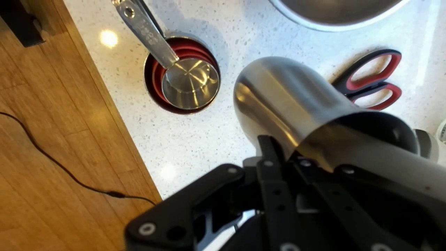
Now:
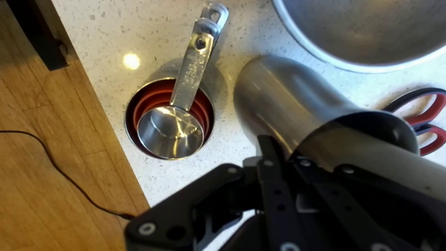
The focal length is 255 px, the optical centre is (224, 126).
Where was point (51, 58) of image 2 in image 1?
[25, 34]
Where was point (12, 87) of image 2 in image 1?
out of view
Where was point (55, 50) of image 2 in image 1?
[29, 25]
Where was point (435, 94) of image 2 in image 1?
[390, 54]
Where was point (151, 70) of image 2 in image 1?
hidden
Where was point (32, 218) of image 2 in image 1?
[16, 200]
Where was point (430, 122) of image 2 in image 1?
[386, 79]
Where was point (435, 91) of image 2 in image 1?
[390, 52]
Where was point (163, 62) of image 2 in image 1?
hidden
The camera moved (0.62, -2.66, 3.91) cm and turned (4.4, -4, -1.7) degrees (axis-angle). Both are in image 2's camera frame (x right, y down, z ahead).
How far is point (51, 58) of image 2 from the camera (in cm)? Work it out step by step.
Same point in image 1: (25, 34)
Lens distortion: small
With the camera's turn undone = (25, 34) rotated by (-4.4, 4, 1.7) degrees = (59, 54)
Disparity in x = 59 - 51 = 8 px, too small to triangulate
Depth by eye ≈ 100.9 cm
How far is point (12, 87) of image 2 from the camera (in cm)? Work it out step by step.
Same point in image 1: out of view, so can't triangulate
Depth by eye ≈ 116.0 cm
